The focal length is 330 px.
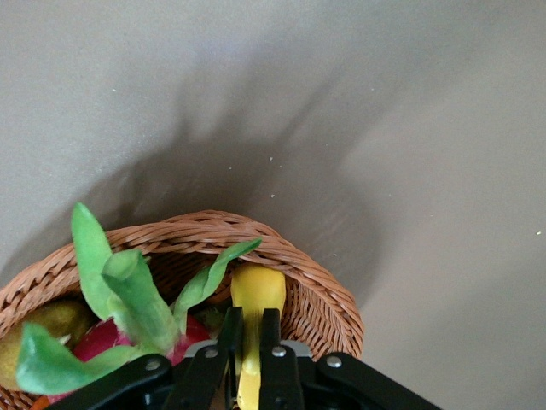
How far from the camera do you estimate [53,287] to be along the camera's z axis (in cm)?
19.0

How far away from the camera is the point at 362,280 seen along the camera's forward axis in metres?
0.294

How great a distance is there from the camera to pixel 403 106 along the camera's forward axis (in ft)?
0.712

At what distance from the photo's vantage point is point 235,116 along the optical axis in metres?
0.211

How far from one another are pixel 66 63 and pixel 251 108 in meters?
0.109

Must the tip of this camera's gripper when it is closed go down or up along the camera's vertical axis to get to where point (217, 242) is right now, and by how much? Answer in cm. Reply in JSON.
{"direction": "up", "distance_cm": 4.1}

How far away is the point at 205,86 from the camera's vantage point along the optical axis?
7.88 inches

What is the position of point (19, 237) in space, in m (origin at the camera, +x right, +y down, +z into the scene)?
(-0.189, 0.023, 0.242)

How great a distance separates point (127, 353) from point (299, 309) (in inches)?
6.51

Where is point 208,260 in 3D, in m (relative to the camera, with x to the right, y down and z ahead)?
(-0.049, 0.040, 0.246)

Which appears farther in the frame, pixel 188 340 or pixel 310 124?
pixel 310 124

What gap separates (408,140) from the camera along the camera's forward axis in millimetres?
230

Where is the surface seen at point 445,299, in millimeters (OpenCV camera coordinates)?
(165, 90, 317)

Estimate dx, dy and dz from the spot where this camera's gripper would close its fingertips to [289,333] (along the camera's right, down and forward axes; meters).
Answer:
(0.024, 0.054, 0.130)

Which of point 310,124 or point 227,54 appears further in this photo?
point 310,124

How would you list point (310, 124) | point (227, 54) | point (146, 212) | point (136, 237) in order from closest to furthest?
1. point (136, 237)
2. point (227, 54)
3. point (310, 124)
4. point (146, 212)

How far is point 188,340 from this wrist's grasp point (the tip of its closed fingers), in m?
0.056

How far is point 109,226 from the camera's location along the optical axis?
24.4 centimetres

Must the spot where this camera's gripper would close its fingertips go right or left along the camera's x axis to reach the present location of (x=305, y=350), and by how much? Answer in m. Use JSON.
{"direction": "right", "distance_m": 0.023}

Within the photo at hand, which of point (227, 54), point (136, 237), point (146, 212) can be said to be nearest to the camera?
point (136, 237)

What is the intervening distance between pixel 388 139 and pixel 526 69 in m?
0.095

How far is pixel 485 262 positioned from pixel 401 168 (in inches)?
5.42

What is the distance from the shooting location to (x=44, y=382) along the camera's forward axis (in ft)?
0.345

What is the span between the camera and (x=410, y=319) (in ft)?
1.074

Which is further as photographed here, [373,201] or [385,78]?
[373,201]

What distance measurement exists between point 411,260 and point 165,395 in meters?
0.239

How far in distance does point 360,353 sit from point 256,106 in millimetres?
186
